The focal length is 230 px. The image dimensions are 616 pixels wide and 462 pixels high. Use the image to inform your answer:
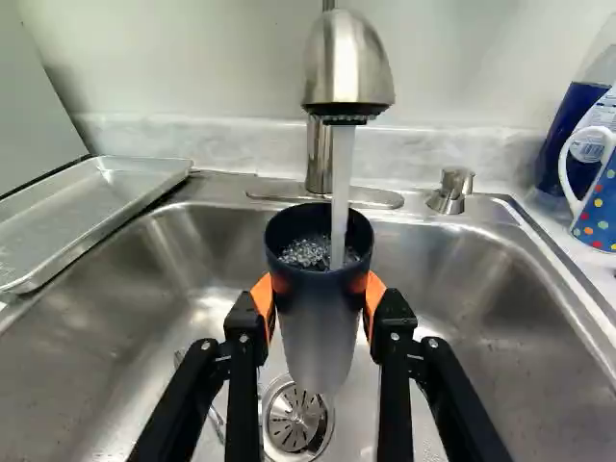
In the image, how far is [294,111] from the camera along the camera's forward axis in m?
0.41

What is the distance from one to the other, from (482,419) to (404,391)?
0.094 ft

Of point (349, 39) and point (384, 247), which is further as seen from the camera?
point (384, 247)

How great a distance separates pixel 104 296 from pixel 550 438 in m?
0.53

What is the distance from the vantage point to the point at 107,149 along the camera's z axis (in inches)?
18.77

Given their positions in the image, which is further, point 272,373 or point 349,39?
point 272,373

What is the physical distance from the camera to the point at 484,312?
327 mm

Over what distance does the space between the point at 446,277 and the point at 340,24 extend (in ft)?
1.16

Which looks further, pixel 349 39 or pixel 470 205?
pixel 470 205

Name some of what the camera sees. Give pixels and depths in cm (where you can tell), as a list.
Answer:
- tapered cup (320, 319)
- shallow metal tray (97, 206): 36.6 cm
- sink basin (126, 337): 32.9 cm

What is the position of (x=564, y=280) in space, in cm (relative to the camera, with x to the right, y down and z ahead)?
(27.0, 4.4, 24.4)

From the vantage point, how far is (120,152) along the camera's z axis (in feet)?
1.56

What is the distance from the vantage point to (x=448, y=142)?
1.236 feet

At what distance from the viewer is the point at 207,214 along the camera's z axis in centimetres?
38.0

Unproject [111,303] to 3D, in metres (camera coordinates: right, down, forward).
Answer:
(-0.282, 0.087, 0.312)

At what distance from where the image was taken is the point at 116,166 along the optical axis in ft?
1.51

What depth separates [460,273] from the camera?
0.34m

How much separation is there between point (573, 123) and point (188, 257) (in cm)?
60.6
